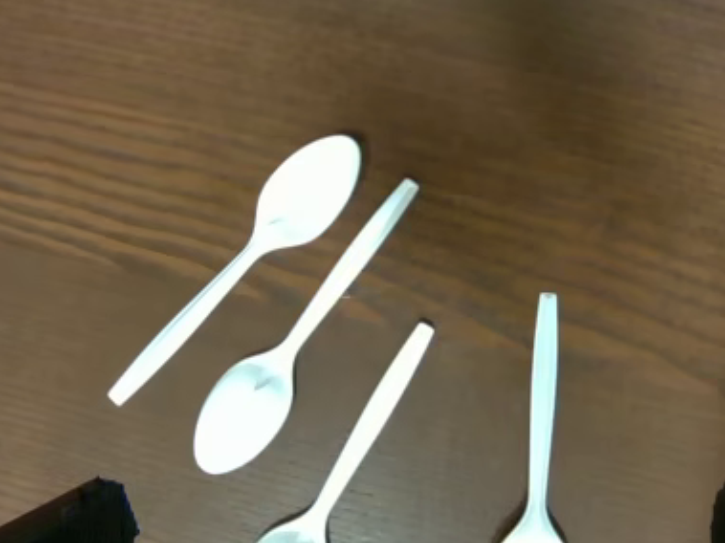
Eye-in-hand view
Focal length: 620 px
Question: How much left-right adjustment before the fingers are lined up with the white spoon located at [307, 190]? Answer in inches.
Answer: Looks like 2.0 in left.

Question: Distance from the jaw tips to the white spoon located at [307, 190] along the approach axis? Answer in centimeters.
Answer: Close to 21.8 cm.

